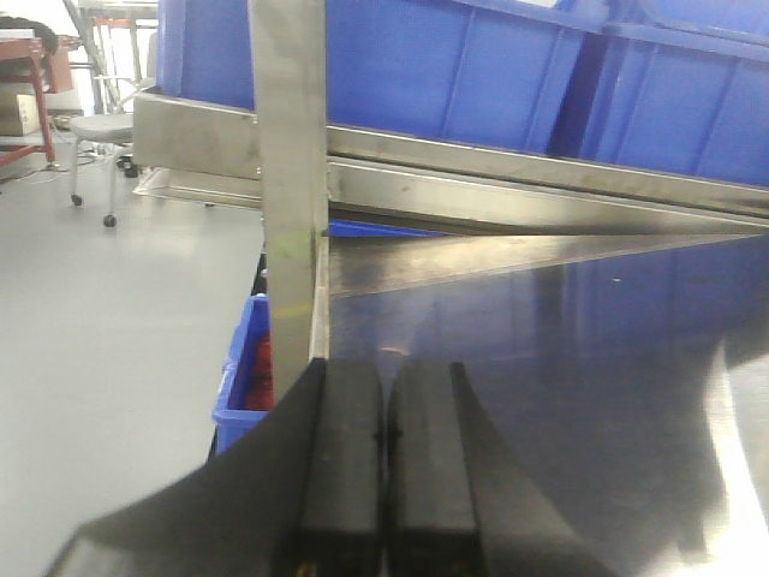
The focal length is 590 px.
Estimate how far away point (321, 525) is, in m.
0.071
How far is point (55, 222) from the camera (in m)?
2.770
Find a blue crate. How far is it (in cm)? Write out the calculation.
Position in the image: (679, 105)
Edges: (658, 170), (680, 31)
Size in pixels = sqrt((680 - 658)^2 + (170 - 31)^2) = 141 px
Actual size: about 14.8 cm
Distance = focal length * actual size / size in pixels = 590 * 14.8 / 141 = 61.9 cm
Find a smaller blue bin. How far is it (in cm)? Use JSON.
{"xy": [233, 421], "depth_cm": 94.8}
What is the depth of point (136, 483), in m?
1.348
